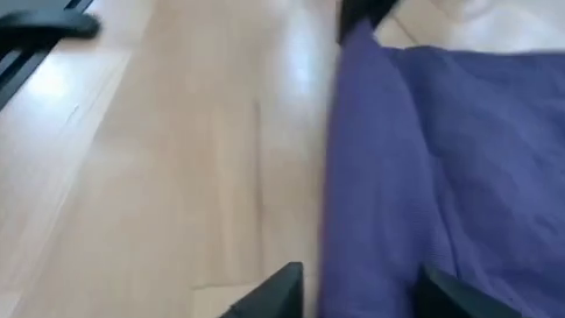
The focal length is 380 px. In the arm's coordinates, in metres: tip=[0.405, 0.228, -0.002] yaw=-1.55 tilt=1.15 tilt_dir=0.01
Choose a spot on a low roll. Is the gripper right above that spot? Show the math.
Low roll: at (364, 233)
Where the gripper would land: (363, 274)
Error right in the picture: about 0.001 m
Error up in the picture: about 0.016 m
Picture right, in the arm's axes = (cos(yaw), sin(yaw)) = (cos(-1.55), sin(-1.55)) = (0.021, -1.000)
Picture up, in the arm's axes = (-sin(yaw), cos(yaw)) = (1.000, 0.021)
Move = error right * picture right + error up * picture up = 0.001 * (0.021, -1.000) + 0.016 * (1.000, 0.021) = (0.016, -0.001) m
Goal = tip + move = (0.405, 0.228) + (0.016, -0.001) = (0.421, 0.227) m
Length of the move = sqrt(0.016^2 + (-0.001)^2) = 0.016 m
Lined up (within 0.02 m)? 0.016 < 0.02, so yes
